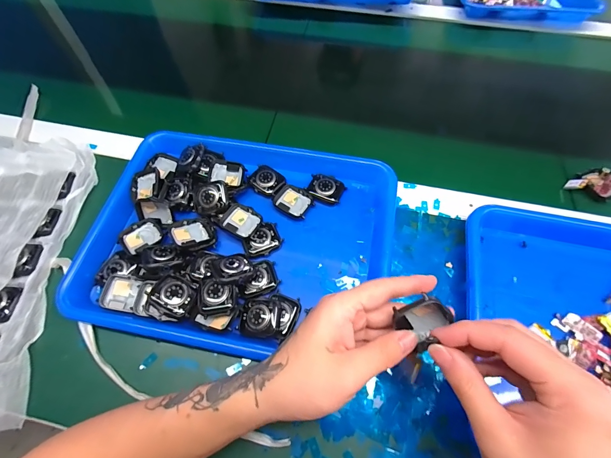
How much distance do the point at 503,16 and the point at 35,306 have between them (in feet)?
2.751

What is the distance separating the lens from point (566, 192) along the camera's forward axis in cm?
40.0

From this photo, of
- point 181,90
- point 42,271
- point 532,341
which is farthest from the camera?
point 181,90

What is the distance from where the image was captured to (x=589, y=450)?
0.149 meters

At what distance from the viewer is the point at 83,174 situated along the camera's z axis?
396mm

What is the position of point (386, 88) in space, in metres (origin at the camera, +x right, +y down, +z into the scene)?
(0.298, -0.516, 1.123)

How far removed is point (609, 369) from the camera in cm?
28.3

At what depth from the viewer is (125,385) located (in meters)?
0.302

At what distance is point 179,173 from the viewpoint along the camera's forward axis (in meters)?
0.390

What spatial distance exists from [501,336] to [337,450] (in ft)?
0.611

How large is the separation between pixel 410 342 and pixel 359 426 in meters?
0.124

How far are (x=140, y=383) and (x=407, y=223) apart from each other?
0.338 m

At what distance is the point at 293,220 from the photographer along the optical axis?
372 mm

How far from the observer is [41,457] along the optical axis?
0.229 m

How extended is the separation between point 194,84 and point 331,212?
215.5cm

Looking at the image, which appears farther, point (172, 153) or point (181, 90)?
point (181, 90)

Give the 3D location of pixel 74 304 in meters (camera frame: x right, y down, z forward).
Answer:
(-0.236, 0.077, 0.312)

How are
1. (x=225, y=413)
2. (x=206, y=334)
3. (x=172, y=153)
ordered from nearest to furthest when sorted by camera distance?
(x=225, y=413) < (x=206, y=334) < (x=172, y=153)

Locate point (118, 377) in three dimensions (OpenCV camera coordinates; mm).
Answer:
(-184, 146, 301)

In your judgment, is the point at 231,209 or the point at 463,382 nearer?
the point at 463,382

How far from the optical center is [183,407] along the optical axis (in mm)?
220

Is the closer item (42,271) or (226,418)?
(226,418)

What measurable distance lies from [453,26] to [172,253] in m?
0.671
